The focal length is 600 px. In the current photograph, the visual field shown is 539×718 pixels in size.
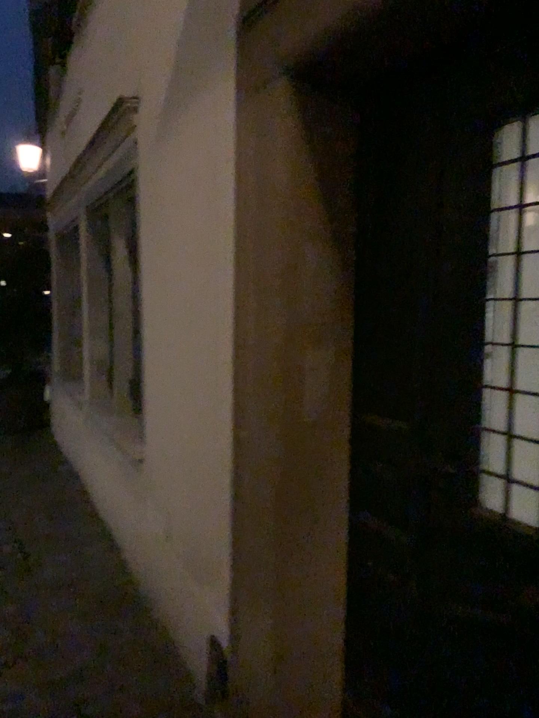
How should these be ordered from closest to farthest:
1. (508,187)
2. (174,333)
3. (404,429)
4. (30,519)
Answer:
(508,187), (404,429), (174,333), (30,519)

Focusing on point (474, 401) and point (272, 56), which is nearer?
point (474, 401)

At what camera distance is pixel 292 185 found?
1.58m

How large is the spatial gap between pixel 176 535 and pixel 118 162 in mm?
2054

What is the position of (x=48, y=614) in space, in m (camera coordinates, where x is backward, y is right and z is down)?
(-2.72, -1.00, 1.19)

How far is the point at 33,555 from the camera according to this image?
339 centimetres

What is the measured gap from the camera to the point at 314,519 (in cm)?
172

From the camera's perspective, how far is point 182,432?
221cm

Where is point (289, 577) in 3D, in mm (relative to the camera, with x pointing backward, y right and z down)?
(-1667, 58, 629)

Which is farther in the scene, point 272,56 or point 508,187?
point 272,56

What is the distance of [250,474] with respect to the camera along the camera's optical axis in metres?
1.78

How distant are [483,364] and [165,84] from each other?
1.75m

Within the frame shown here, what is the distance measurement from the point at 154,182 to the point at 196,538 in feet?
4.93

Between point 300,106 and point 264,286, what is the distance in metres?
0.49

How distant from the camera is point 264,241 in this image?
5.44ft

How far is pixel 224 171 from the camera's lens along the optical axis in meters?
1.88

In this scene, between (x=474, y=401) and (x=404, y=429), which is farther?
(x=404, y=429)

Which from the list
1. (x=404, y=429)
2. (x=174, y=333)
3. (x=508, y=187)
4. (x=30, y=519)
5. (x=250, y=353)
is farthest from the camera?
(x=30, y=519)

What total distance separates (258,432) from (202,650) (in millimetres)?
896

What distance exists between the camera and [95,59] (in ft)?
12.4

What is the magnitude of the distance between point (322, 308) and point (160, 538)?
154 centimetres

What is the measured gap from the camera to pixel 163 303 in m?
2.59

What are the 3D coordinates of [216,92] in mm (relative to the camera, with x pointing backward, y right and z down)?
(-1938, -168, -835)
